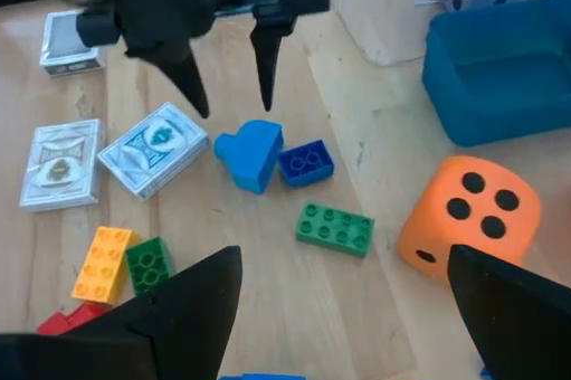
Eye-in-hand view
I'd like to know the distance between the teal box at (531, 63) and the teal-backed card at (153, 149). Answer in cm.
42.8

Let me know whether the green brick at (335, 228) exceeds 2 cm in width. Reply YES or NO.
YES

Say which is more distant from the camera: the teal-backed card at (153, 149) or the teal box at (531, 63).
teal box

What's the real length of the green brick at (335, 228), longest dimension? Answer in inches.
2.6

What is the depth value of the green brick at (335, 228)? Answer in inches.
12.3

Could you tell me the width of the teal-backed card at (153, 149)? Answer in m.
0.091

